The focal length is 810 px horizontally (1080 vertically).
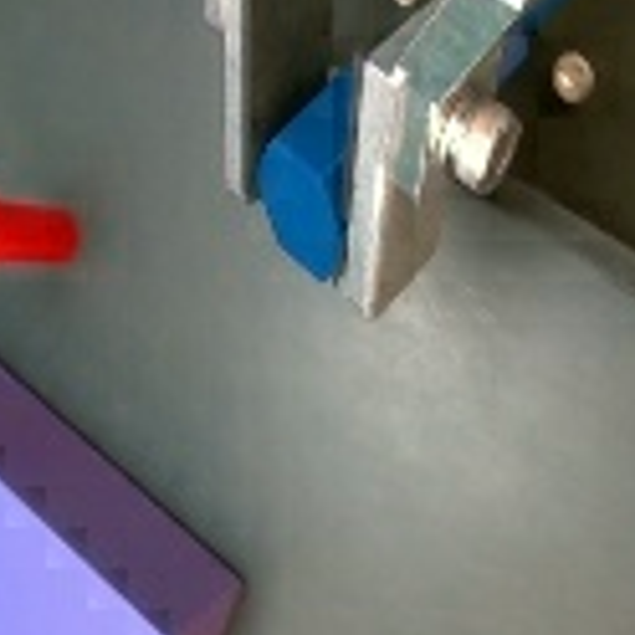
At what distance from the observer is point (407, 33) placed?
124 millimetres

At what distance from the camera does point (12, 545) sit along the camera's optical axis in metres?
0.237

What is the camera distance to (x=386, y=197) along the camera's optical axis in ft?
0.417

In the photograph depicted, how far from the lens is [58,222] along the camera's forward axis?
278 millimetres

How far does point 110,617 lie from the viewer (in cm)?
22.6

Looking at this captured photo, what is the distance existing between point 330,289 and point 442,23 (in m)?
0.148

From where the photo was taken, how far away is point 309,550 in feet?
0.863

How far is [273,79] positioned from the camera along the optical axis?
0.481 ft

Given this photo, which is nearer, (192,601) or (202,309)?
(192,601)

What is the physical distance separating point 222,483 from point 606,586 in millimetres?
124

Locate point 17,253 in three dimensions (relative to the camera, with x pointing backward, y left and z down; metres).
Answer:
(-0.260, 0.099, -0.016)

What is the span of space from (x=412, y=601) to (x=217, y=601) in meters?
0.061

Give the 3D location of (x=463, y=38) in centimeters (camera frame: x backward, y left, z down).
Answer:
(-11.1, -2.0, -2.8)

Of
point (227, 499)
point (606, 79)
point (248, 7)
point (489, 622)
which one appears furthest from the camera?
point (227, 499)

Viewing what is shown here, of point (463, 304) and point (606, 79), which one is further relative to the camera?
point (463, 304)

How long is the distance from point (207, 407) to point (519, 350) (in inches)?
4.11

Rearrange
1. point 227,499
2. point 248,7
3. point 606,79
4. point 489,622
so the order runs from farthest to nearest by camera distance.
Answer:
point 227,499
point 489,622
point 606,79
point 248,7

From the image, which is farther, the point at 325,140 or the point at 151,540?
the point at 151,540

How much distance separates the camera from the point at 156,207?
0.914 feet

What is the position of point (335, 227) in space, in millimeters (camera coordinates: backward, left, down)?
(-147, -3, -12)

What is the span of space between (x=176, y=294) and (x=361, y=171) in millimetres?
160

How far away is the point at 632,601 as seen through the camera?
231 millimetres

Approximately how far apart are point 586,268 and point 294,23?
0.124m
